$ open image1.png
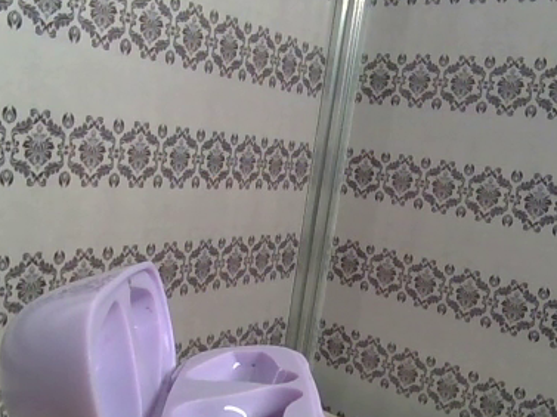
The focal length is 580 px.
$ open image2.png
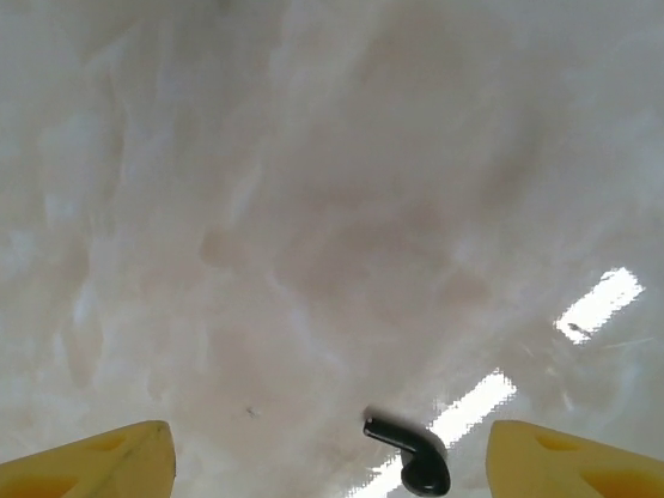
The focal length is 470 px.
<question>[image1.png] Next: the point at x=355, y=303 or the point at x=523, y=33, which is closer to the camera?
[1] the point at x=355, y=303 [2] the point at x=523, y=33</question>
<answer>2</answer>
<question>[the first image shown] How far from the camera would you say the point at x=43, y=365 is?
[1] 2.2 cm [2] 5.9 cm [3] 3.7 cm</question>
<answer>2</answer>
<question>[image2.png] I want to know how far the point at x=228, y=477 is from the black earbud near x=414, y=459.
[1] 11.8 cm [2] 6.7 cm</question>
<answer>2</answer>
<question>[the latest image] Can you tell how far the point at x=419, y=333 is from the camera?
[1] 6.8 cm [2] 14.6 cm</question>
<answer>2</answer>
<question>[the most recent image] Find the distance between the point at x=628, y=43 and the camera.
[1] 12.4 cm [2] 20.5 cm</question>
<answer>1</answer>
